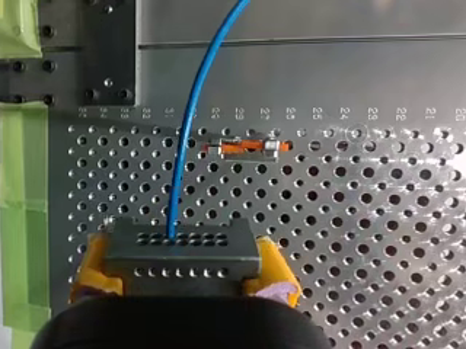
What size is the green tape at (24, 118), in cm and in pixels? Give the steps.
Physical size ≈ 21.6 cm
Edges: (21, 105), (28, 331)
Apparent size = √((28 − 21)² + (331 − 105)²) = 226 px
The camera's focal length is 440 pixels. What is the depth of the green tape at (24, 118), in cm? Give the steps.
Distance from the camera = focal length × physical size ÷ apparent size = 440 × 21.6 ÷ 226 = 42.1 cm
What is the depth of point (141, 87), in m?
0.376
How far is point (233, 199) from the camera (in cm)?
36.7
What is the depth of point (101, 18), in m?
0.373
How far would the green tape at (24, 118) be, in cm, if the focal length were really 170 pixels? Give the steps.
Distance from the camera = focal length × physical size ÷ apparent size = 170 × 21.6 ÷ 226 = 16.2 cm
